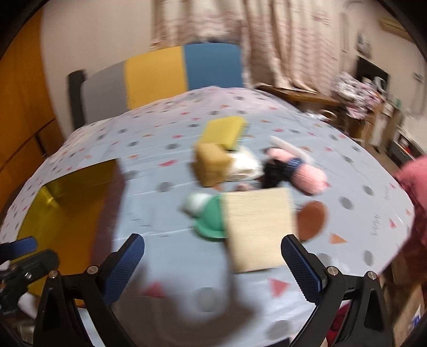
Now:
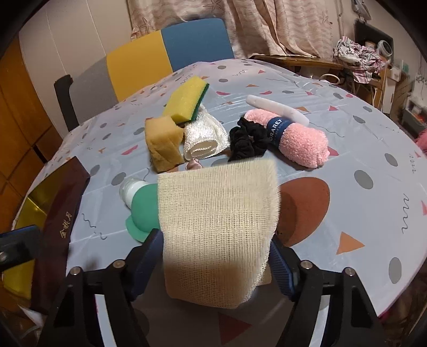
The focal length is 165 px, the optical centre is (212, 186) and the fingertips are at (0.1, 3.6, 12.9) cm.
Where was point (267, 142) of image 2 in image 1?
[287, 175]
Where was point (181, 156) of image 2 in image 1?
[225, 177]
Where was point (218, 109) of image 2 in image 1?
[243, 141]
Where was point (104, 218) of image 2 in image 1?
[158, 219]
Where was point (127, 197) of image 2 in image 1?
[197, 205]
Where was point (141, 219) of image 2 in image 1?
[213, 221]
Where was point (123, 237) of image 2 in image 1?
[186, 235]
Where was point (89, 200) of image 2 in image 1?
[134, 202]
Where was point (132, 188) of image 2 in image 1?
[202, 199]
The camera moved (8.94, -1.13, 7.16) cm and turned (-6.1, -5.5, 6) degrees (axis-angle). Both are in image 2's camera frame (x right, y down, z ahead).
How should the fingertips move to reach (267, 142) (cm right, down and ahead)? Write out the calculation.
Match in image 1: (287, 175)
Lens distortion: too large to triangulate
Depth by eye ≈ 18.1 cm
Right of the camera ≈ 6.5 cm
Down from the camera ≈ -5.2 cm
Offset = (right, down, depth) - fingertips = (6.5, -5.2, 18.1) - (0.1, 3.6, 12.9) = (6.4, -8.8, 5.2) cm
Between the fingers? no
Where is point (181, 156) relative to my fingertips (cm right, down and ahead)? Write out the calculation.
Match in image 1: (225, 177)
Lens distortion: small
Without the rotation = (225, 177) rotated by (6.1, 5.5, -6) degrees = (239, 157)
Disparity in x = 239 - 181 = 58 px
Pixels from centre = 239 - 212 = 27 px
Depth = (focal length * move right - pixels from centre * move ahead) / disparity = (165 * 8.94 - 27 * 7.16) / 58 = (1475.1 - 193.32) / 58 = 1281.78 / 58 = 22.1 cm
Right of the camera = (x - centre x) * depth / focal length = (181 - 212) * 22.1 / 165 = -4.2 cm
Down from the camera = (y - centre y) * depth / focal length = (156 - 186) * 22.1 / 165 = -4.0 cm
Offset = (right, down, depth) - fingertips = (-4.2, -4.0, 22.1) - (0.1, 3.6, 12.9) = (-4.3, -7.6, 9.2) cm
Between the fingers? no
